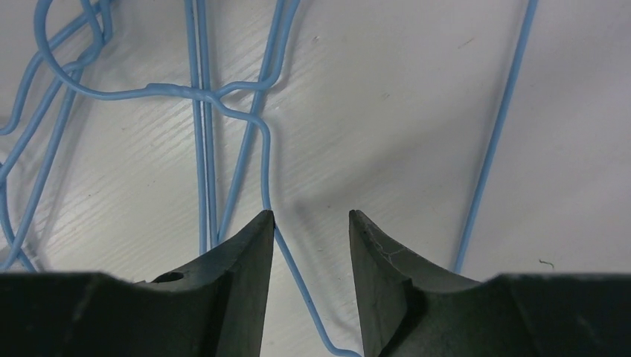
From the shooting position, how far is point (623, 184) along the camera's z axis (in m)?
0.160

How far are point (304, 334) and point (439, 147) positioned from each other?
0.129 meters

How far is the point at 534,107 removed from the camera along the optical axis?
0.155 m

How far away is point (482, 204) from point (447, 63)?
0.074 meters

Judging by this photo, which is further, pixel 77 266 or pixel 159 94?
pixel 77 266

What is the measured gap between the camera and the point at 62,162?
0.573 ft

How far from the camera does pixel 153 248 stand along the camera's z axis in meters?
0.182

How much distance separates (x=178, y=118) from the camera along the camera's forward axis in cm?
16.6

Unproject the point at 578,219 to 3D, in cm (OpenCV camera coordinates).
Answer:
(13.7, 2.1, 16.5)

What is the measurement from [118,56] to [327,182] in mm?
124

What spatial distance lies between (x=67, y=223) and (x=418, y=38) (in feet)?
0.702

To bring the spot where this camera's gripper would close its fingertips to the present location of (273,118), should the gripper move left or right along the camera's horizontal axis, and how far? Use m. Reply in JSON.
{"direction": "left", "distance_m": 0.019}

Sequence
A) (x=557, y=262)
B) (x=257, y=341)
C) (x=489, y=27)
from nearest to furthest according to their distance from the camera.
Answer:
(x=257, y=341)
(x=489, y=27)
(x=557, y=262)

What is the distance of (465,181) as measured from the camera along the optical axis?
16.4 cm

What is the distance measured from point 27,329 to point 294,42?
0.150m

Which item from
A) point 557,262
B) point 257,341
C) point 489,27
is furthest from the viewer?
point 557,262

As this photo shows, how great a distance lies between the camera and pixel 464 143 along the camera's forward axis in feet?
0.526

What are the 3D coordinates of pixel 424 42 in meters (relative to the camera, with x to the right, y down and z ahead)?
(0.053, -0.065, 0.152)

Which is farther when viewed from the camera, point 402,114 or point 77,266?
point 77,266

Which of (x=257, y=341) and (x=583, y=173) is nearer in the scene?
(x=257, y=341)

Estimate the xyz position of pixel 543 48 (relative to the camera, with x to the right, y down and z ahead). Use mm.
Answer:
(108, -62, 150)

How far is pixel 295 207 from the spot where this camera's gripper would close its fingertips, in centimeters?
2.4

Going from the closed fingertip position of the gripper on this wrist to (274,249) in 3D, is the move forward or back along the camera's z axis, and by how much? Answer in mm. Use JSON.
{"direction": "forward", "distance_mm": 28}

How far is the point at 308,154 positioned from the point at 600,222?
0.506ft

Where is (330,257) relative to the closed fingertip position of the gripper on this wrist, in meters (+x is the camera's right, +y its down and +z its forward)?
(0.010, 0.026, 0.027)

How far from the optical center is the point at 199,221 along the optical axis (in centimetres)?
17.7

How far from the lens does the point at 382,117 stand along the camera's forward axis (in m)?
0.160
